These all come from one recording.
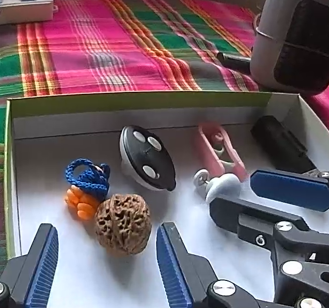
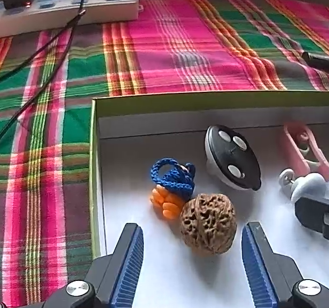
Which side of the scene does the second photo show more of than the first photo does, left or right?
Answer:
left
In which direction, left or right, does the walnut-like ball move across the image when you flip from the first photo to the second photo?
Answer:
right
